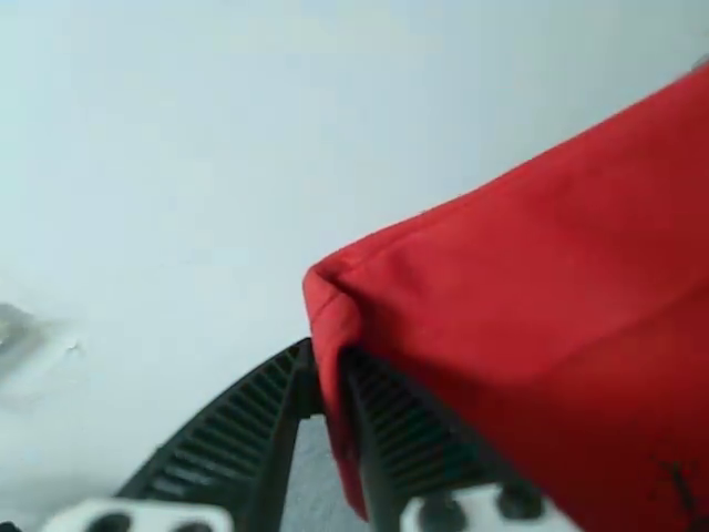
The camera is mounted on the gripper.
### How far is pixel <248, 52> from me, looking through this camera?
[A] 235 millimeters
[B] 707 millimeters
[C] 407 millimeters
C

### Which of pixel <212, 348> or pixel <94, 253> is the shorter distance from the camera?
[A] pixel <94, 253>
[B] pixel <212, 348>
A

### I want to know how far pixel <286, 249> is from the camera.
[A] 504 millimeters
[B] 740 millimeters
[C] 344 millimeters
A

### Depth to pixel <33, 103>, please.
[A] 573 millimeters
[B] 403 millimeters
B

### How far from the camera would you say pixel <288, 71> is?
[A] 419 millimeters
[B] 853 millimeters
A

